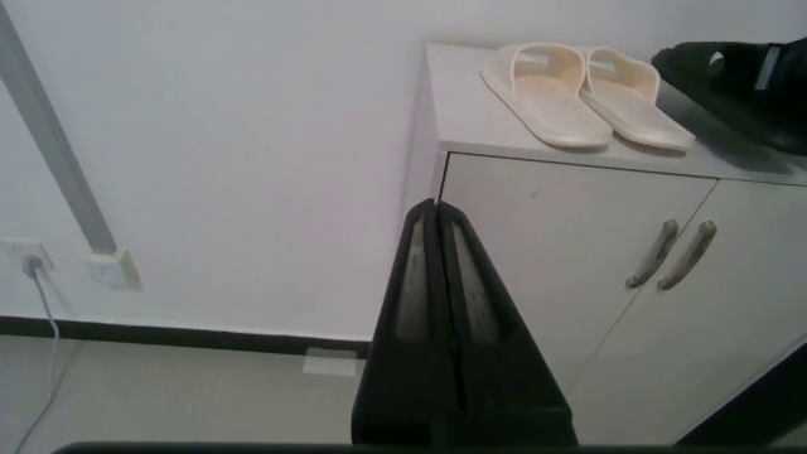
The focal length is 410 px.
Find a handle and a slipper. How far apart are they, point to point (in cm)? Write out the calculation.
Handle: at (708, 228), depth ≈ 42.1 cm
Slipper: at (534, 80), depth ≈ 45.1 cm
Gap in the image plane ≈ 24.3 cm
Depth gap = 45.1 - 42.1 = 3.0 cm
Total distance = sqrt(gap in the image plane^2 + depth gap^2) = sqrt(24.3^2 + 3.0^2) = 24.5 cm
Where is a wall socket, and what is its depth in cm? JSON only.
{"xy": [18, 246], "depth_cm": 82.7}
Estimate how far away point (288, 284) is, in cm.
90.9
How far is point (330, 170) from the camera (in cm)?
72.4
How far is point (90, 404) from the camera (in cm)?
91.8
